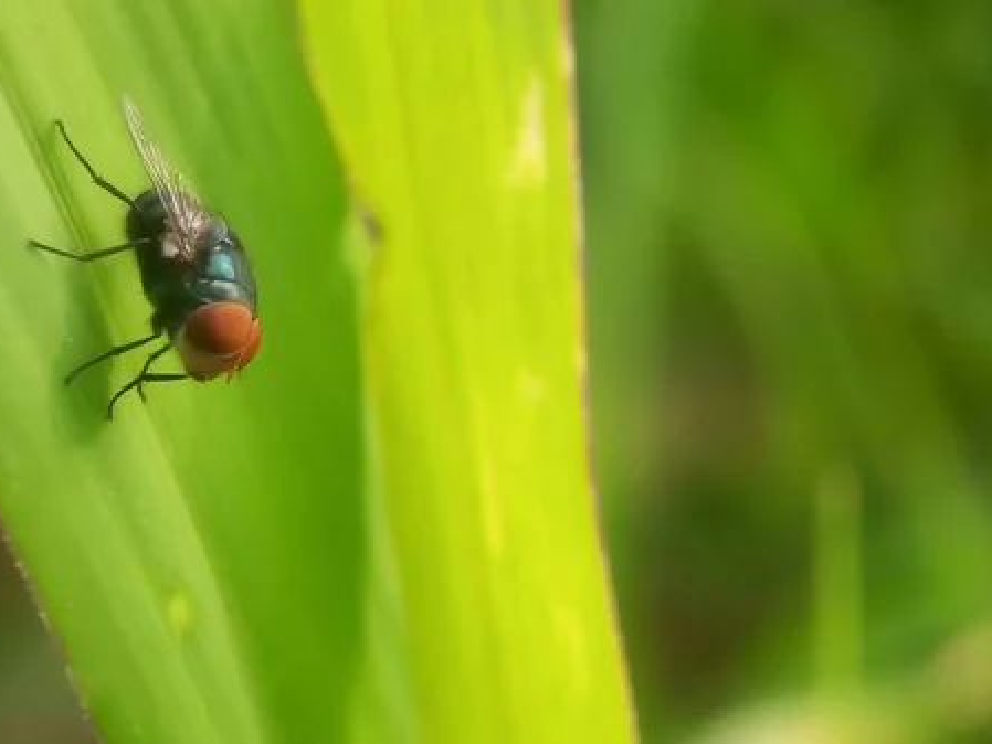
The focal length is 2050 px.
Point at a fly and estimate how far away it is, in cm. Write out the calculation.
Pixel: (177, 274)
Edges: (122, 100), (213, 378)
Size in pixels = sqrt((213 - 122)**2 + (378 - 100)**2) = 293 px
Physical size ~ 1.2 cm
Depth = focal length * physical size / size in pixels = 2050 * 1.2 / 293 = 8.4 cm
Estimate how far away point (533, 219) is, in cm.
8.5
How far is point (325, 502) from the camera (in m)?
0.082
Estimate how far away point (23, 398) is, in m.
0.070
